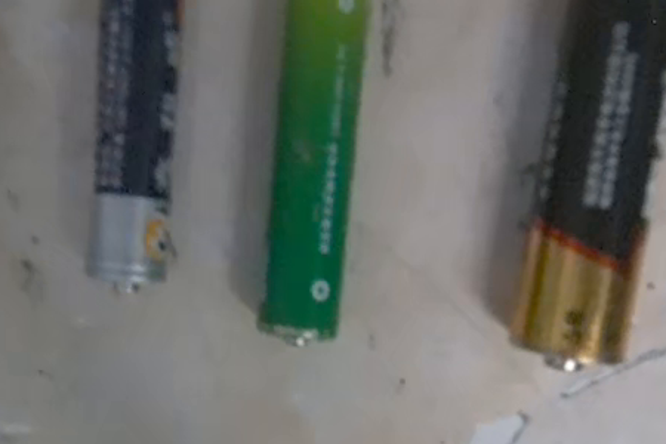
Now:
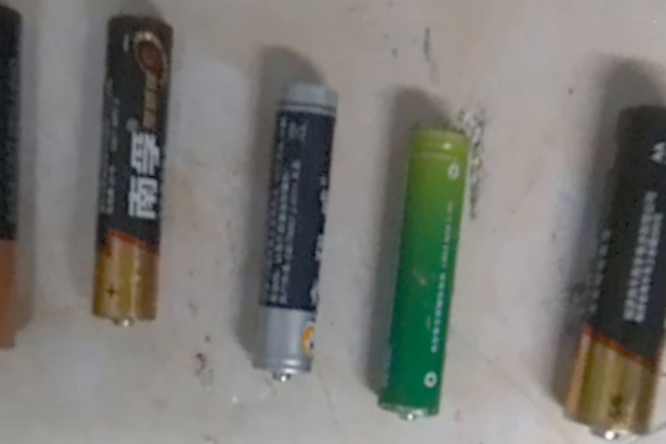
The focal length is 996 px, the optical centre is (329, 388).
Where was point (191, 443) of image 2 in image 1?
[19, 377]
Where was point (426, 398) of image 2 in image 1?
[318, 316]
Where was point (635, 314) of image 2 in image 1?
[600, 197]
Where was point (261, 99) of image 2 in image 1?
out of view
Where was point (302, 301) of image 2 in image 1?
[144, 184]
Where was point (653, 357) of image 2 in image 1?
[627, 259]
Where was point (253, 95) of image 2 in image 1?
out of view
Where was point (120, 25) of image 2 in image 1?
out of view
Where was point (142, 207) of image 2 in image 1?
out of view
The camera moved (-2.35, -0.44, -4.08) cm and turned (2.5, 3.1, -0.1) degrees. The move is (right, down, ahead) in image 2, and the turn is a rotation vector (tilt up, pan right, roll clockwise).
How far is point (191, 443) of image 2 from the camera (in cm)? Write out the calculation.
In image 1: (19, 377)
Lens distortion: small
Corrected for the turn = (19, 377) rotated by (-2.5, -3.1, 0.1) degrees = (-41, 420)
Shift in x = -41 - 191 = -232 px
Pixels from centre = -41 - 329 = -370 px
Depth = (focal length · move right - pixels from centre · move ahead) / shift = (996 · (-2.35) - (-370) · (-4.08)) / (-232) = (-2340.6 - 1509.6) / (-232) = -3850.2 / (-232) = 16.6 cm
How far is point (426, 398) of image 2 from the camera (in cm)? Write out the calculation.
In image 1: (318, 316)
Lens distortion: small
Corrected for the turn = (318, 316) rotated by (-2.5, -3.1, 0.1) degrees = (264, 359)
Shift in x = 264 - 426 = -162 px
Pixels from centre = 264 - 329 = -65 px
Depth = (focal length · move right - pixels from centre · move ahead) / shift = (996 · (-2.35) - (-65) · (-4.08)) / (-162) = (-2340.6 - 265.2) / (-162) = -2605.8 / (-162) = 16.1 cm
